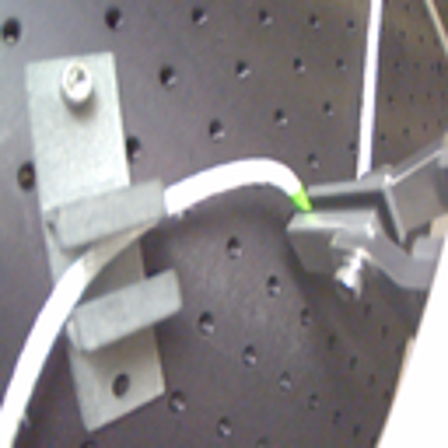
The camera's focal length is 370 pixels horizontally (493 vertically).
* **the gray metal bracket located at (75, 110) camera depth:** 4 in.
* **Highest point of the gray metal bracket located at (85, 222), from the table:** 1 in.
